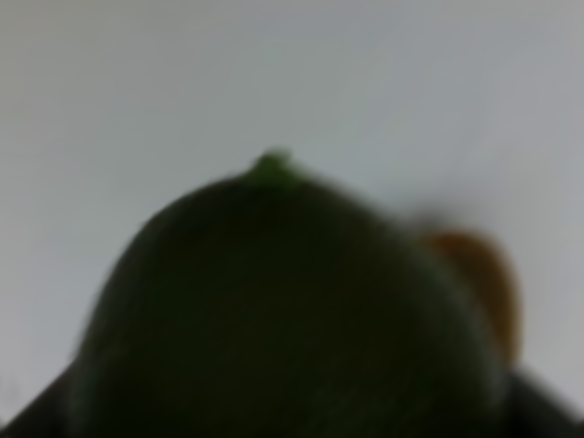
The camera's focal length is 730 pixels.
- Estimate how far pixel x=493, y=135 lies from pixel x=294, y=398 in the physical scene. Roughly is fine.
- 24 centimetres
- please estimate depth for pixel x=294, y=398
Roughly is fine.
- 8 centimetres
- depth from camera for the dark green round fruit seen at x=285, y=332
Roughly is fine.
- 8 centimetres
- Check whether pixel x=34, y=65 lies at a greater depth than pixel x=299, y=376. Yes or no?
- Yes
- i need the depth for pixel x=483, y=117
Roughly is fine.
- 29 centimetres
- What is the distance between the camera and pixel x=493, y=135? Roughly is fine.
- 29 centimetres
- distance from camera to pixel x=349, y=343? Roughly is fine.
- 8 centimetres
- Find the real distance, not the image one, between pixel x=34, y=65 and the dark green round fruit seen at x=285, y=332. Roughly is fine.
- 21 centimetres
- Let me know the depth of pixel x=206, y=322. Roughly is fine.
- 8 centimetres
